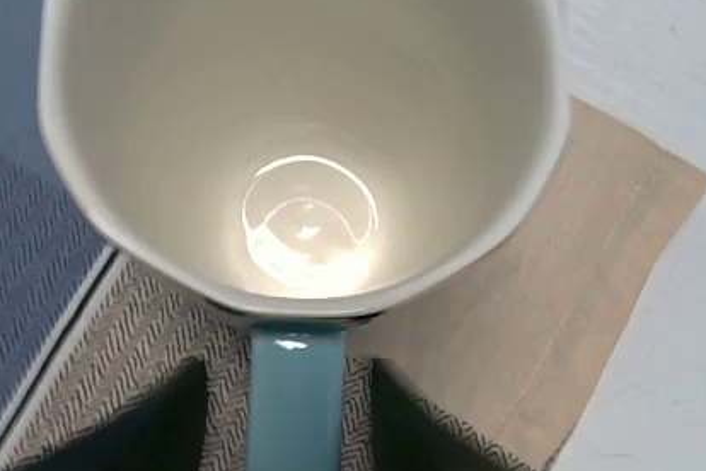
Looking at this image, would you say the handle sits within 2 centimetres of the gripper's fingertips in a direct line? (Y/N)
N
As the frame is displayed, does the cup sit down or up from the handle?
Up
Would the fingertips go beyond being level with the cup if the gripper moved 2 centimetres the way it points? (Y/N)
N
